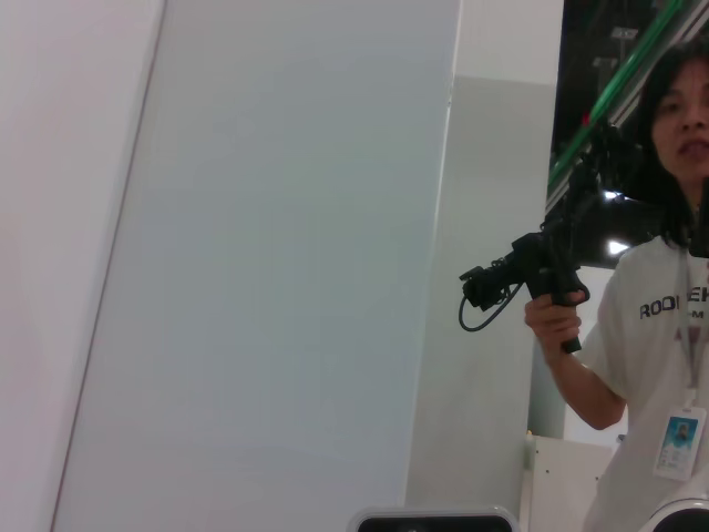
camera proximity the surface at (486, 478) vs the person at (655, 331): the person at (655, 331)
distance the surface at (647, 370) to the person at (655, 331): 60 mm
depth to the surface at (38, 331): 701 mm
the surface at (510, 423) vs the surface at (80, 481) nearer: the surface at (80, 481)
